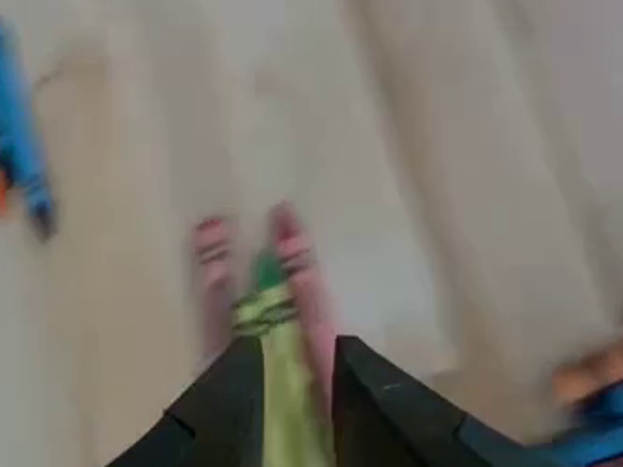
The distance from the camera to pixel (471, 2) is 20 cm.
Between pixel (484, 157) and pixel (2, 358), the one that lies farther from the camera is pixel (2, 358).
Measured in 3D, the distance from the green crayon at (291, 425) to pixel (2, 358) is 12 cm.
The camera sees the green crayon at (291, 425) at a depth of 18 cm.
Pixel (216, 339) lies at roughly 20 cm from the camera.
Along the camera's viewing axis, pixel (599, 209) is 18 cm out.
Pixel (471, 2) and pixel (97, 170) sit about 14 cm from each other.
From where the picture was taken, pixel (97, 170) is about 22 cm away.
